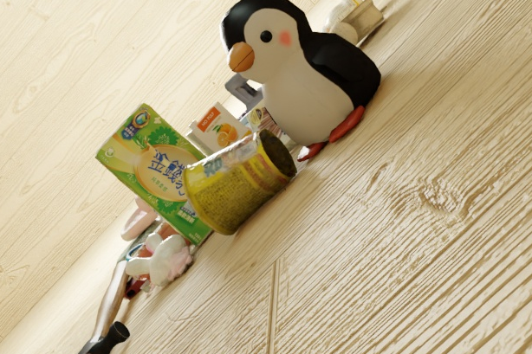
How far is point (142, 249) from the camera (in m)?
1.446
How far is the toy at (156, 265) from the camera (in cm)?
108.1
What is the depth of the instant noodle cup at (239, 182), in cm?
92.6
